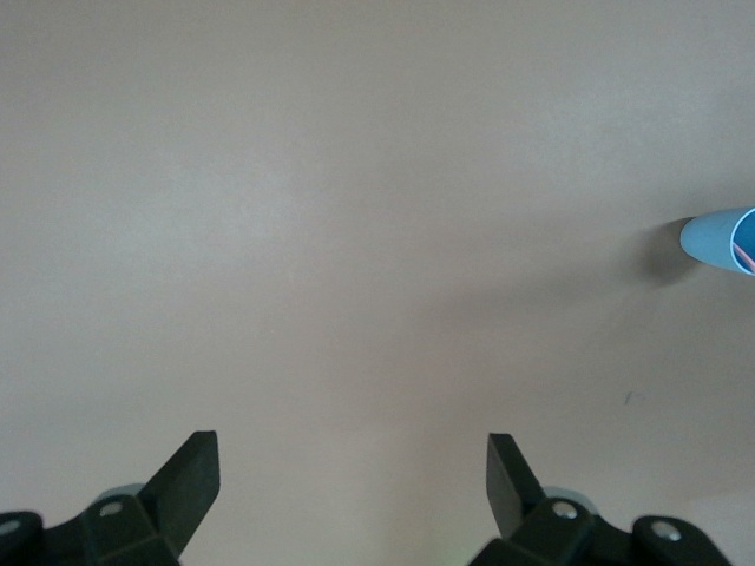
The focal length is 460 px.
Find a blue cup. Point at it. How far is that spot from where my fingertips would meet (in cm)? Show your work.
Where the fingertips would meet: at (352, 460), depth ≈ 16.4 cm
Blue cup: at (720, 241), depth ≈ 51.3 cm
Forward = object depth − fingertip depth = 51.3 − 16.4 = 34.9 cm
Right of the fingertips ≈ 39.5 cm
Down from the fingertips ≈ -11.5 cm
Straight-line distance = √(forward² + right² + down²) = √(34.9² + 39.5² + (-11.5)²) = 53.9 cm
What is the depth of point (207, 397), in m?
0.627
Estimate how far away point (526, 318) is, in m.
0.614
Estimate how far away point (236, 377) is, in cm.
62.3
